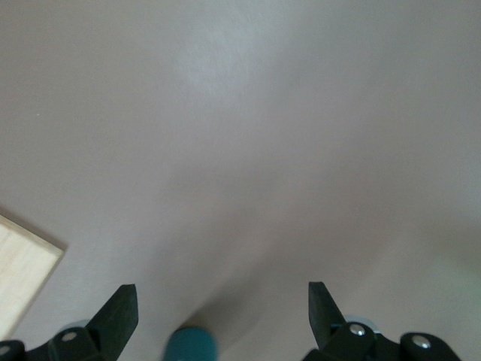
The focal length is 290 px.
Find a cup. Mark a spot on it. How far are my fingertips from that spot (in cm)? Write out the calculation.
Where the fingertips would meet: pixel (223, 287), depth ≈ 16.4 cm
Cup: pixel (189, 345), depth ≈ 37.5 cm
Forward = object depth - fingertip depth = 37.5 - 16.4 = 21.1 cm
Right of the fingertips ≈ -5.7 cm
Down from the fingertips ≈ 15.3 cm
Total distance = sqrt(forward^2 + right^2 + down^2) = sqrt(21.1^2 + (-5.7)^2 + 15.3^2) = 26.7 cm
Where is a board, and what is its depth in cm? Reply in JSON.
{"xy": [19, 279], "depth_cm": 36.8}
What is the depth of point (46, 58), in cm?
33.1
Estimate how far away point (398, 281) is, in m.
0.430
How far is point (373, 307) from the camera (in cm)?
43.3
